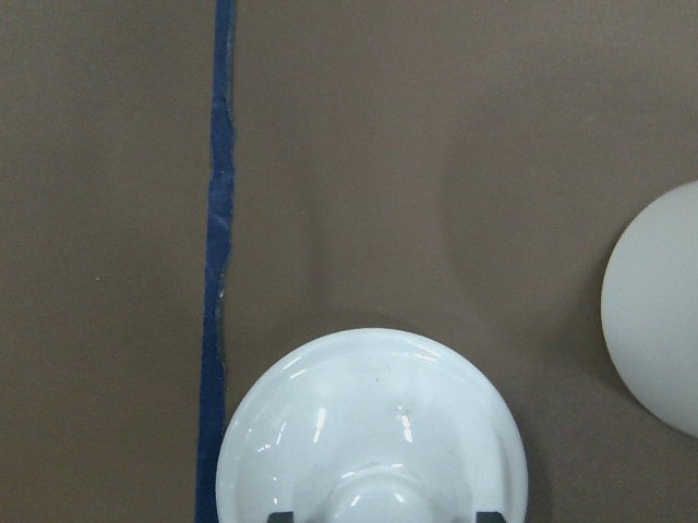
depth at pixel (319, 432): 0.176 meters
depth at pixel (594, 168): 0.200 meters
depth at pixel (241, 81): 0.197 meters
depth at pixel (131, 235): 0.194 meters
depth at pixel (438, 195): 0.198 meters
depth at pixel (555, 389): 0.197 meters
